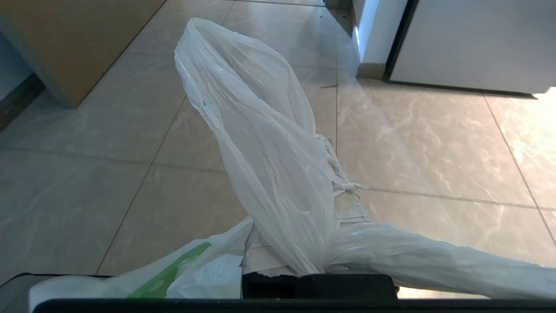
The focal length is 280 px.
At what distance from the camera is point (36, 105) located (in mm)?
1100

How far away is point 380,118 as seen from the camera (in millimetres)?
1076

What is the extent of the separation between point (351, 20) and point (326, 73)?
52.0 centimetres

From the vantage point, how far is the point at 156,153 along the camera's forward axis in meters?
0.963

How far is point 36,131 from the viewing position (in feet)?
3.331

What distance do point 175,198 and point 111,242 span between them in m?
0.200

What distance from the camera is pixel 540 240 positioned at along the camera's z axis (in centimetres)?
78.4

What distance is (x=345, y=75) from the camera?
4.082 ft

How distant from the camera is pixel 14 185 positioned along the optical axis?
87.6 cm

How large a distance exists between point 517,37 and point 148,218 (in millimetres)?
1374

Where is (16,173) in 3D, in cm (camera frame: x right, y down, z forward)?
(-84.9, 5.3, 90.1)

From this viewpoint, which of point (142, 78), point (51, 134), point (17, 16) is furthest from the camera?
point (142, 78)

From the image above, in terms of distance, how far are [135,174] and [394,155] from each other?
0.865 metres

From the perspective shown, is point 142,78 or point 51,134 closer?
point 51,134

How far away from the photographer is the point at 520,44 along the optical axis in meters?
1.002

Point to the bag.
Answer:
(269, 143)

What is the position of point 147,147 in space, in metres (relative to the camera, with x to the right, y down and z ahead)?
(-0.459, -0.034, 0.976)

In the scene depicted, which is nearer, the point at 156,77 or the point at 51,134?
the point at 51,134
